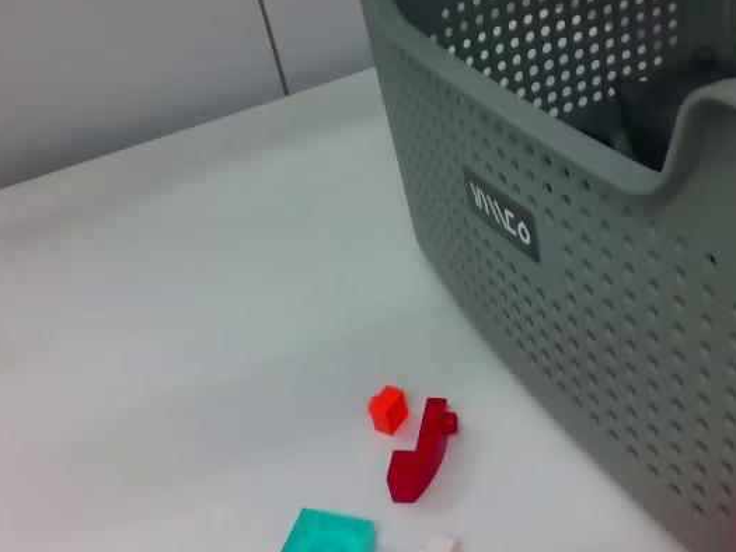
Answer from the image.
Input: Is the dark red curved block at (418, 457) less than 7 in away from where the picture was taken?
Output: No.
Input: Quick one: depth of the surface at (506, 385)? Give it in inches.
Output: 15.5 in.
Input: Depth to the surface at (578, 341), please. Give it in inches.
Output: 12.0 in.
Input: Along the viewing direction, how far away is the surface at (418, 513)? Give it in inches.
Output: 13.8 in.
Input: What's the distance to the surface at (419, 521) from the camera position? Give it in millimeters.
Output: 347 mm.
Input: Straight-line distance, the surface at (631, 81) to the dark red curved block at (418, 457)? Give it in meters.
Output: 0.281 m.
